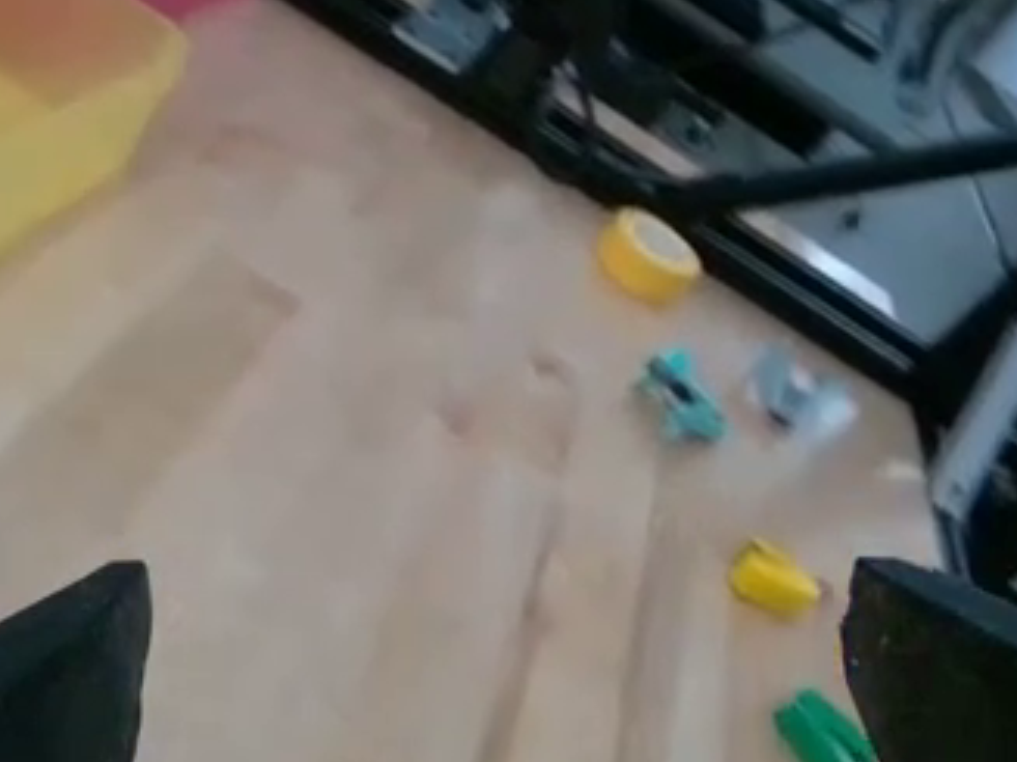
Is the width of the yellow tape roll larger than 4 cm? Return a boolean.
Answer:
True
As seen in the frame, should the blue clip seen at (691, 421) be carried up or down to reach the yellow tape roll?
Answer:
Up
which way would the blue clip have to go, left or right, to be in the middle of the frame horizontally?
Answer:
Left
